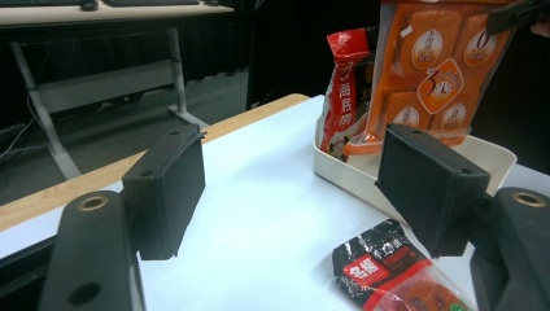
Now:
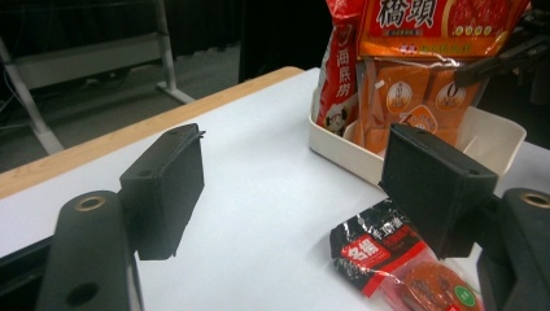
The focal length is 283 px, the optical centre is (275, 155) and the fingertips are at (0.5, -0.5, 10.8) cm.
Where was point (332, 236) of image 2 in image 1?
[335, 255]
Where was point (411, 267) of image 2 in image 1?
[409, 286]
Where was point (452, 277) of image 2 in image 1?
[448, 296]
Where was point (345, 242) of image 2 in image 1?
[347, 261]
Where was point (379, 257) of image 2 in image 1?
[379, 275]
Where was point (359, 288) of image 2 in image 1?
[360, 304]
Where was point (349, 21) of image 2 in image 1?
[350, 59]
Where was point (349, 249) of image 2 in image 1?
[351, 267]
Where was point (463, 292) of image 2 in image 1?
[458, 309]
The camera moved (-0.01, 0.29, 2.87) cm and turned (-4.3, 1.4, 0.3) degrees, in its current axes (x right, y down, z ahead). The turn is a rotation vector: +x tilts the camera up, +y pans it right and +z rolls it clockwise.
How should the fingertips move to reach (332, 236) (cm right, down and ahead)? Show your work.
Same point in image 1: (335, 255)
Lens distortion: small
Corrected for the turn = (335, 255) rotated by (4.3, -1.4, -0.3) degrees = (327, 231)
Parallax in x = 327 − 332 = -5 px, too small to triangulate
Depth ≈ 27.8 cm
Right of the camera = (x − centre x) × depth / focal length = (332 − 275) × 27.8 / 283 = 5.6 cm
Down from the camera = (y − centre y) × depth / focal length = (236 − 155) × 27.8 / 283 = 8.0 cm
Offset = (right, down, depth) − fingertips = (5.6, 8.0, 27.8) − (0.5, -0.5, 10.8) = (5.1, 8.5, 17.0) cm
If I closed now, would that point be between the fingertips? no
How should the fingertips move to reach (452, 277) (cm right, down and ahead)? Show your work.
Same point in image 1: (448, 296)
Lens distortion: small
Corrected for the turn = (448, 296) rotated by (4.3, -1.4, -0.3) degrees = (434, 268)
Parallax in x = 434 − 452 = -18 px
Pixels from centre = 434 − 275 = 159 px
Depth = (focal length × move right − pixels from centre × move ahead) / parallax = (283 × (-0.01) − 159 × 2.87) / (-18) = (-2.83 − 456.33) / (-18) = -459.16 / (-18) = 25.5 cm
Right of the camera ≈ 16.2 cm
Down from the camera ≈ 11.2 cm
Offset = (right, down, depth) − fingertips = (16.2, 11.2, 25.5) − (0.5, -0.5, 10.8) = (15.7, 11.7, 14.7) cm
If I closed now, would that point be between the fingertips? no
